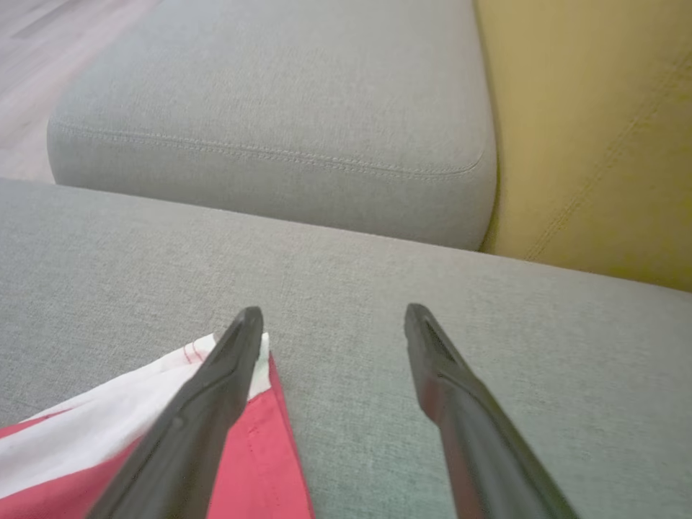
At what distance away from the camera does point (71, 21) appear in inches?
53.91

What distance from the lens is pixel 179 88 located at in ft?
1.34

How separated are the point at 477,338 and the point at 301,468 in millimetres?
124

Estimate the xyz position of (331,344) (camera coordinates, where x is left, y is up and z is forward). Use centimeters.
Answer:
(0.8, -4.9, 20.0)

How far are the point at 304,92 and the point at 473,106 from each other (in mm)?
204

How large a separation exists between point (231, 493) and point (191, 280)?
13.1 cm

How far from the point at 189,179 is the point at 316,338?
0.29 m

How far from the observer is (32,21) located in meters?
1.37

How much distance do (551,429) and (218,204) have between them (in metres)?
0.37

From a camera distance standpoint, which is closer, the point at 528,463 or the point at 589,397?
the point at 528,463

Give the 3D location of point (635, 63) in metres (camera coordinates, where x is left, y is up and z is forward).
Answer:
(-0.203, 0.138, 0.260)

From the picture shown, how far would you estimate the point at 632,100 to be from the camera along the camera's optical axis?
0.27 m

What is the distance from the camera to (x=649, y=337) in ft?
0.76

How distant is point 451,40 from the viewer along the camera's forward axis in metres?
0.54

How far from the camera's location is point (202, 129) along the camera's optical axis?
38.8 cm

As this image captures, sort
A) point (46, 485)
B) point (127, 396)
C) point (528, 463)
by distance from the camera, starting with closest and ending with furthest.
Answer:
1. point (528, 463)
2. point (46, 485)
3. point (127, 396)

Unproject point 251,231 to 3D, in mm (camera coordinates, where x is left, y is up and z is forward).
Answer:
(71, 21, 266)

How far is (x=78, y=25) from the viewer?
4.402 feet

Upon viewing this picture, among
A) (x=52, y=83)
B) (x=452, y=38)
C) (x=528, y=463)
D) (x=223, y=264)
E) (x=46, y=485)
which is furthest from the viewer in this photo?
(x=52, y=83)

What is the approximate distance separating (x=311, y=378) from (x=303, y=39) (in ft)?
1.48

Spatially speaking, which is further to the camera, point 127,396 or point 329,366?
point 329,366

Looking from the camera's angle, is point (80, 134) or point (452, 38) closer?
point (80, 134)

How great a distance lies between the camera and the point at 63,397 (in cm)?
16.6
